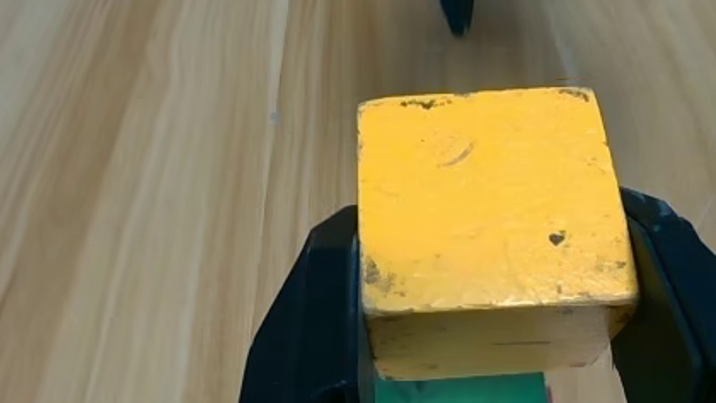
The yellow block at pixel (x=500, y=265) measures 4 cm across.
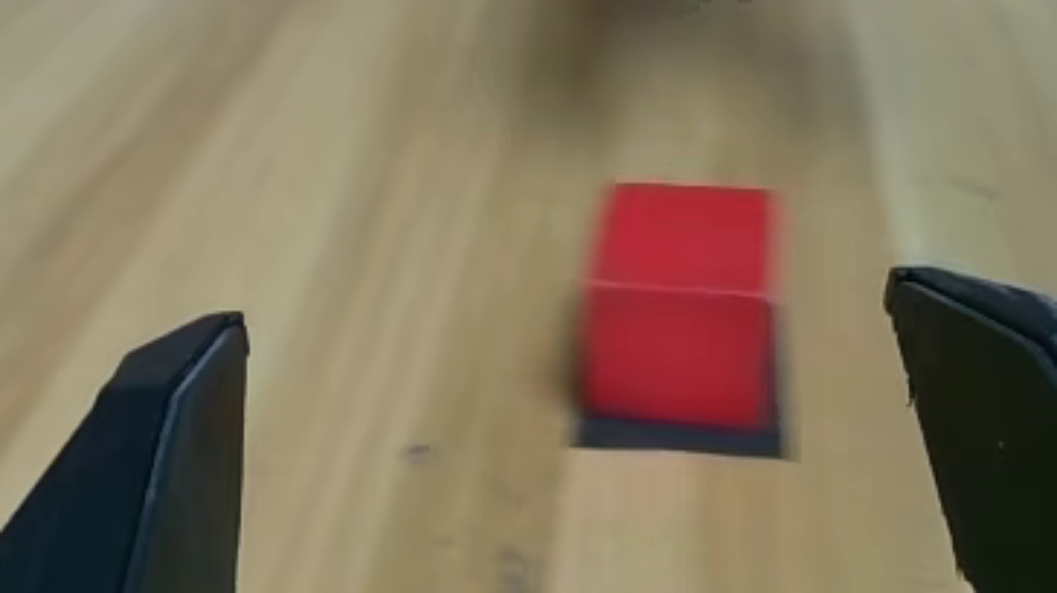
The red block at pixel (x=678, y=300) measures 4 cm across.
